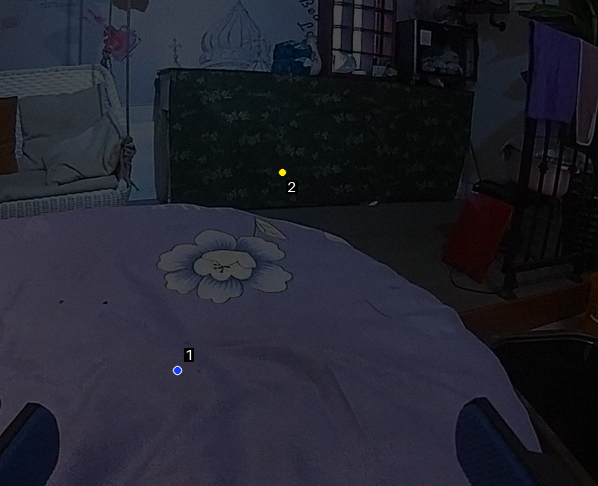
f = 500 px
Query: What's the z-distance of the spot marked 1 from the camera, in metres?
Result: About 0.33 metres
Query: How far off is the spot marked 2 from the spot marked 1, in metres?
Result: About 2.36 metres
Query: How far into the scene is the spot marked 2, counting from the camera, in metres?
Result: About 2.64 metres
